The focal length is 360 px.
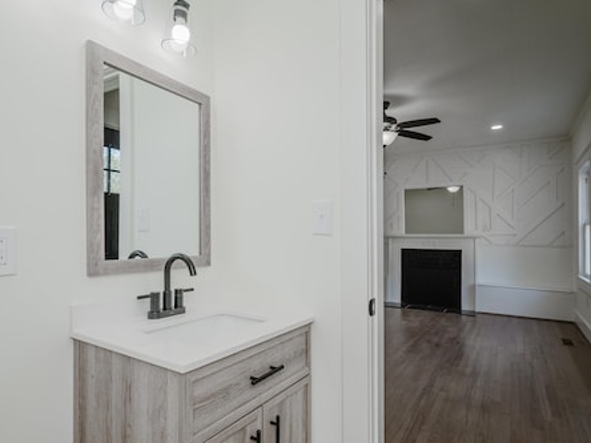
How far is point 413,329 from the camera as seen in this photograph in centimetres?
483

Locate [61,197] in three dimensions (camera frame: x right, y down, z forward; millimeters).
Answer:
(-724, -71, 1091)

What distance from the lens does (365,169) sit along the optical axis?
1.25 meters

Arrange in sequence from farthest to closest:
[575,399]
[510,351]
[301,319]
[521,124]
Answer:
[521,124] → [510,351] → [575,399] → [301,319]

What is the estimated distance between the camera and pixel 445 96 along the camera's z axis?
3966 millimetres

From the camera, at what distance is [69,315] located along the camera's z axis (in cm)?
109

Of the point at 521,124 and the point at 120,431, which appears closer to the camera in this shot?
the point at 120,431

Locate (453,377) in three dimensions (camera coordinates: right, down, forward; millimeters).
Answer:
(1372, 1370, 3121)

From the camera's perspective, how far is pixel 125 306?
1230 millimetres

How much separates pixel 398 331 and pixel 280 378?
155 inches

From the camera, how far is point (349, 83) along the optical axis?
1.30 m

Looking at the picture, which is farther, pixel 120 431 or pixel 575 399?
pixel 575 399

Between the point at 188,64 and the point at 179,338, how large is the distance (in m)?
1.11

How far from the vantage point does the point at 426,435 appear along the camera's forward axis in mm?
2163

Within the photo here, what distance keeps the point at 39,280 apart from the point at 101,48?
0.77 meters

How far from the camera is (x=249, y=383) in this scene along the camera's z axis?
1.02 meters

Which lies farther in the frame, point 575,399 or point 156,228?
point 575,399

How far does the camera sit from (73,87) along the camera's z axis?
1148 millimetres

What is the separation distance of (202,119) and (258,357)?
1.04 m

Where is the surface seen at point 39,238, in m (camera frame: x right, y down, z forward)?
(-0.76, 0.05, 1.03)

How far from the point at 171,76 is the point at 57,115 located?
0.50m

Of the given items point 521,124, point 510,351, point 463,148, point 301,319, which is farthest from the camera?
point 463,148

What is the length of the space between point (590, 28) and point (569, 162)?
3.32 m
